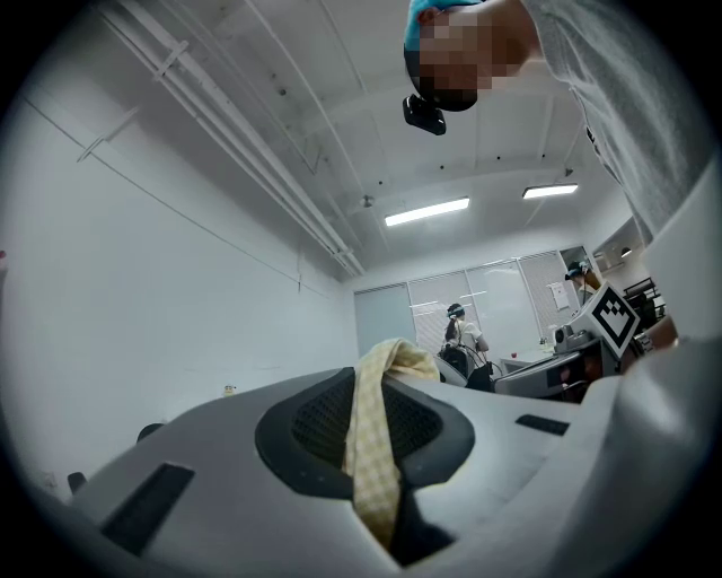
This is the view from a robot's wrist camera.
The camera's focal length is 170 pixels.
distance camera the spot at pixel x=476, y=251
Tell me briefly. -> Approximately 2.8 metres.
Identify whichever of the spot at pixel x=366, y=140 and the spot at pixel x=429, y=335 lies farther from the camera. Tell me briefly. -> the spot at pixel x=429, y=335
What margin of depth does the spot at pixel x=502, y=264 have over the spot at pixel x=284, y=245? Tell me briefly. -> Roughly 0.5 metres.
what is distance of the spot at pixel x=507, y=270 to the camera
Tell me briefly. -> Maybe 2.6 metres.
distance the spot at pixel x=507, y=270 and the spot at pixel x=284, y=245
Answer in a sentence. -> I'd say 3.7 metres.
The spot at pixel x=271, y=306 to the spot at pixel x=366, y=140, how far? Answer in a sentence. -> It comes to 2.5 metres.
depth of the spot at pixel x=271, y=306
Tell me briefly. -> Roughly 1.7 metres from the viewpoint.
